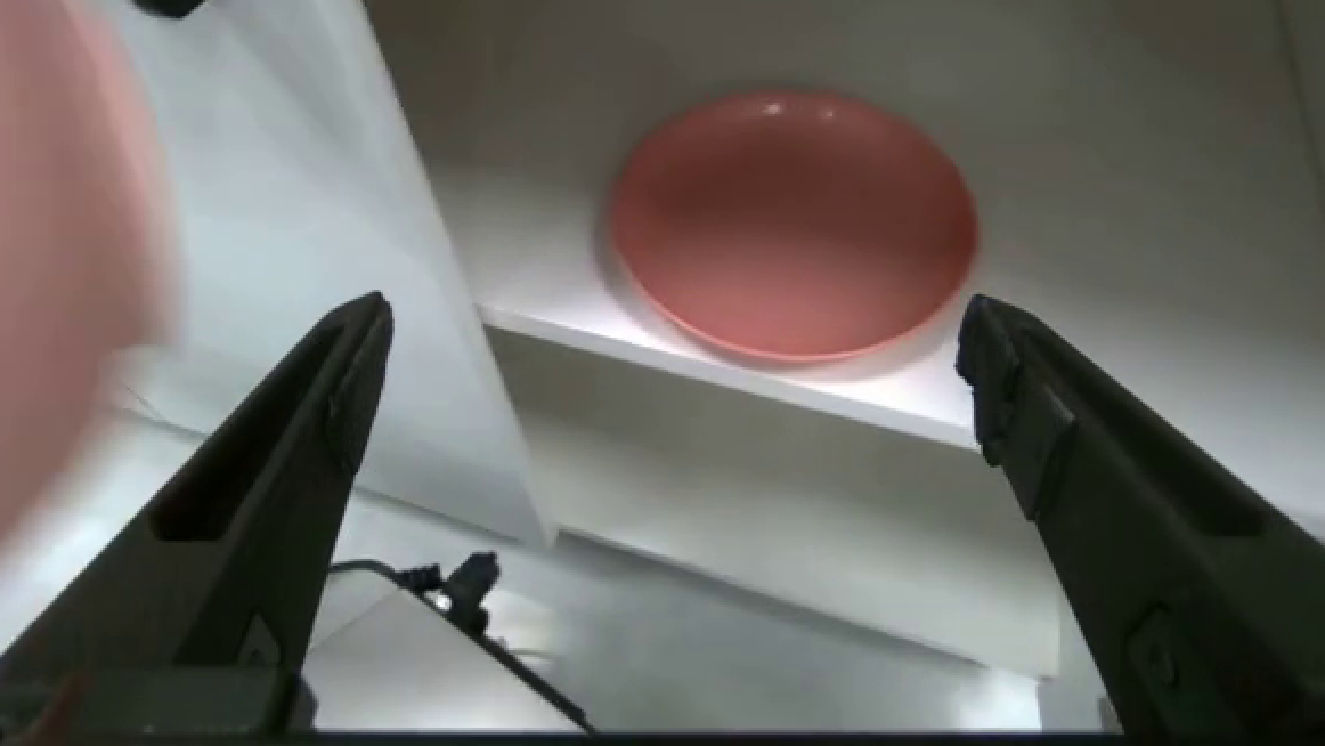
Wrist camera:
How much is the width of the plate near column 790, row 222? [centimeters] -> About 16.0 centimeters.
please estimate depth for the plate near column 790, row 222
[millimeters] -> The plate near column 790, row 222 sits about 338 millimeters away.
